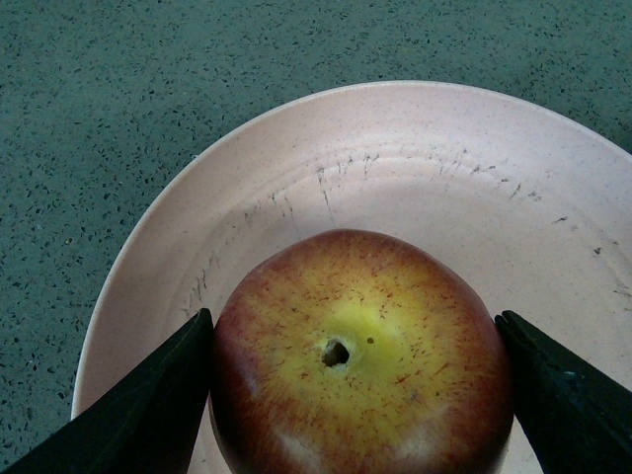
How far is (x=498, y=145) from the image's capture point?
0.167m

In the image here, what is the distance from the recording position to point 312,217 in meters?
0.166

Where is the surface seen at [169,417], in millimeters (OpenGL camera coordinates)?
(-27, -33, -73)

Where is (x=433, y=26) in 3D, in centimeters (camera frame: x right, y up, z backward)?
(6.5, 12.0, -21.7)

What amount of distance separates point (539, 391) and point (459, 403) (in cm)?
2.0

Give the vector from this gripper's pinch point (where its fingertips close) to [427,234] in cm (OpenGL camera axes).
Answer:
(3.8, 2.5, -6.3)

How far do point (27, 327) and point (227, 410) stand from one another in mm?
117

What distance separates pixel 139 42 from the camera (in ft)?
0.691

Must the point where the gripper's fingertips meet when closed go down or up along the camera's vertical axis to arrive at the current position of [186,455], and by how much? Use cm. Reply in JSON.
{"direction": "down", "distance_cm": 2.4}

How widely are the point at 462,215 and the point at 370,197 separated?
0.130ft

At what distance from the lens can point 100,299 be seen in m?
0.128

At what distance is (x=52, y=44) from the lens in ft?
0.688

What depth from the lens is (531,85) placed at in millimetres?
201

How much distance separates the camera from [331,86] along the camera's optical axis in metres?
0.199

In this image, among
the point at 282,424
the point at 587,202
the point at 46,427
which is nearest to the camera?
the point at 282,424

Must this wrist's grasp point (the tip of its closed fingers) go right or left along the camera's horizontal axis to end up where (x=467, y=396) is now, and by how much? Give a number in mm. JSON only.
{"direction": "right", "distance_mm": 20}

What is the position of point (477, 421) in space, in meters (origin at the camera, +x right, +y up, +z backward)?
(0.030, -0.034, -0.074)

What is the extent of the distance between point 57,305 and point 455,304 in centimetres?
15.0

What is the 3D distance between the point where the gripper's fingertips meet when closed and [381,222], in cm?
7.3

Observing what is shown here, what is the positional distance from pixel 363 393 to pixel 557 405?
3.8 centimetres

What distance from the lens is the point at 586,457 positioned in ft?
0.228

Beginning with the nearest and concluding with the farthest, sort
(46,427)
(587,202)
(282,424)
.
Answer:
(282,424)
(46,427)
(587,202)

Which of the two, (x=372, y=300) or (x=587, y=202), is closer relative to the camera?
(x=372, y=300)

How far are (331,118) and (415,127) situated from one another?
3.7 centimetres

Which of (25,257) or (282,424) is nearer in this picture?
(282,424)

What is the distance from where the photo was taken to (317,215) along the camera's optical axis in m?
0.167

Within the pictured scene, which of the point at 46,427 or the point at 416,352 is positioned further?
the point at 46,427
